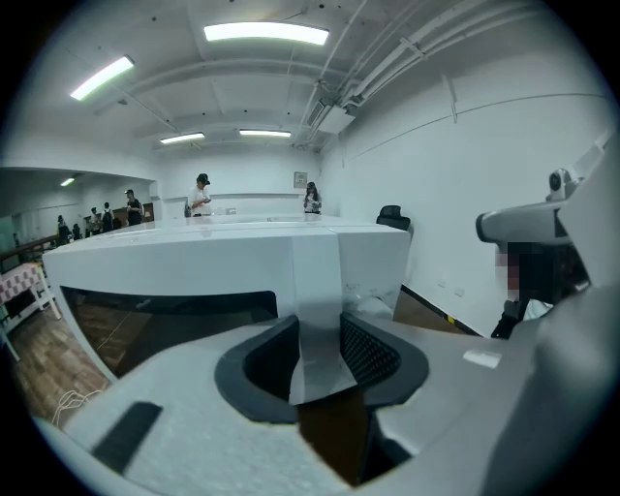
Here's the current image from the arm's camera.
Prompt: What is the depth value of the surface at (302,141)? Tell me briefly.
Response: The distance from the camera to the surface at (302,141) is 3.95 metres.

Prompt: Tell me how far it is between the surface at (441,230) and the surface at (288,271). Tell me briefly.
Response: Taking depth into account, the surface at (441,230) and the surface at (288,271) are 1.86 metres apart.

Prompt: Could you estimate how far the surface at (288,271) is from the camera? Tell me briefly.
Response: The z-distance from the camera to the surface at (288,271) is 0.08 metres.

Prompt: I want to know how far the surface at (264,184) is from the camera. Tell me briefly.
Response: The surface at (264,184) appears at a camera distance of 4.37 metres.

